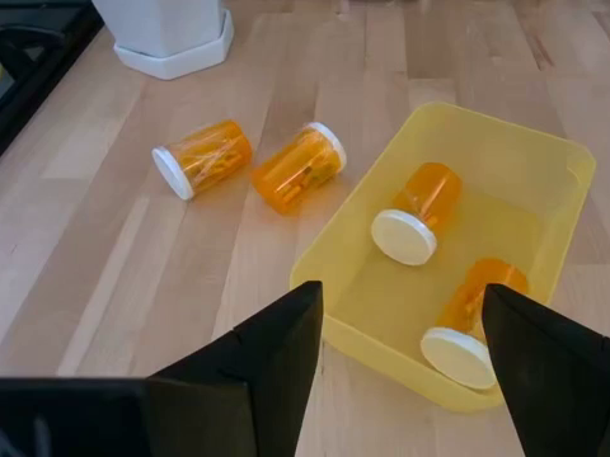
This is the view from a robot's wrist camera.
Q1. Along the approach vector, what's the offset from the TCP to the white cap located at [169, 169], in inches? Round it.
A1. 8 inches

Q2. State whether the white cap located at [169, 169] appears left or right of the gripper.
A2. left

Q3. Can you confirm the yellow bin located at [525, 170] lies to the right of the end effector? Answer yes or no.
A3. yes

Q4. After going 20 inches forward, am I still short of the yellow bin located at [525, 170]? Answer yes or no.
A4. no

